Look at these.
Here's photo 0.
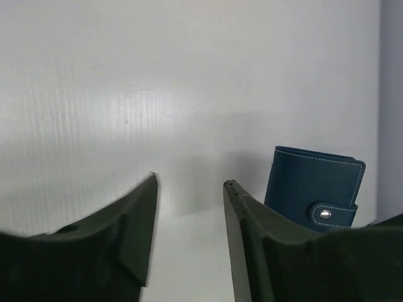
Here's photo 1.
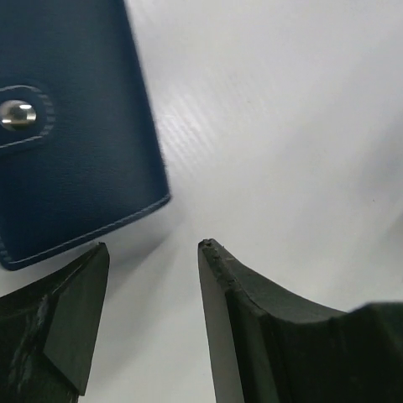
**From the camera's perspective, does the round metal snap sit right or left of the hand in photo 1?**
left

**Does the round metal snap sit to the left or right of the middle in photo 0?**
right

